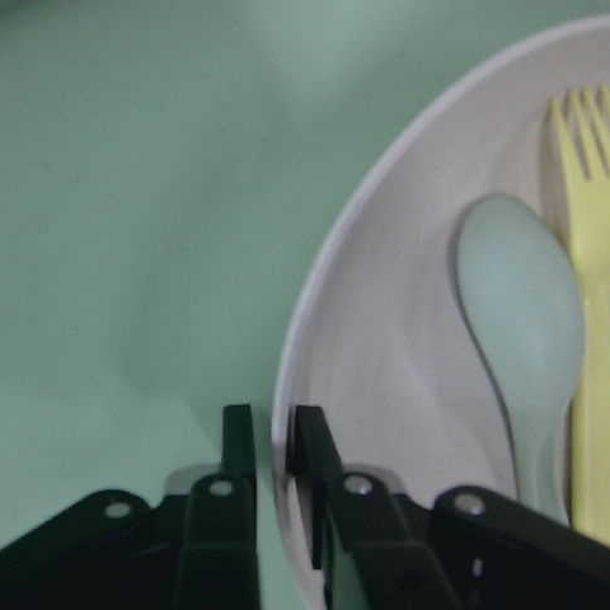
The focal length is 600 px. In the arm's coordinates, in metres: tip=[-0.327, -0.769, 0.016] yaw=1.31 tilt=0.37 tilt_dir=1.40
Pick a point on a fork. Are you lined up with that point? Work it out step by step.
Fork: pixel (595, 158)
Going straight down, the gripper lands at: (274, 447)
Offset right in the picture ≈ 0.095 m
Offset up in the picture ≈ 0.075 m
Picture right, in the arm's axes = (cos(yaw), sin(yaw)) = (cos(1.31), sin(1.31)) = (0.258, 0.966)
Picture up, in the arm's axes = (-sin(yaw), cos(yaw)) = (-0.966, 0.258)
Move = offset right × picture right + offset up × picture up = 0.095 × (0.258, 0.966) + 0.075 × (-0.966, 0.258) = (-0.048, 0.111) m
Goal = tip + move = (-0.327, -0.769) + (-0.048, 0.111) = (-0.375, -0.658) m
Distance to move = √((-0.048)² + 0.111²) = 0.121 m
Lined up (within 0.02 m)? 0.121 ≥ 0.02, so no
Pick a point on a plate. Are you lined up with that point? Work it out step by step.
Plate: pixel (380, 352)
Going straight down, the gripper lands at: (274, 447)
Offset right in the picture ≈ 0.036 m
Offset up in the picture ≈ 0.020 m
Picture right, in the arm's axes = (cos(yaw), sin(yaw)) = (cos(1.31), sin(1.31)) = (0.258, 0.966)
Picture up, in the arm's axes = (-sin(yaw), cos(yaw)) = (-0.966, 0.258)
Move = offset right × picture right + offset up × picture up = 0.036 × (0.258, 0.966) + 0.020 × (-0.966, 0.258) = (-0.010, 0.040) m
Goal = tip + move = (-0.327, -0.769) + (-0.010, 0.040) = (-0.337, -0.729) m
Distance to move = √((-0.010)² + 0.040²) = 0.041 m
Lined up (within 0.02 m)? 0.041 ≥ 0.02, so no
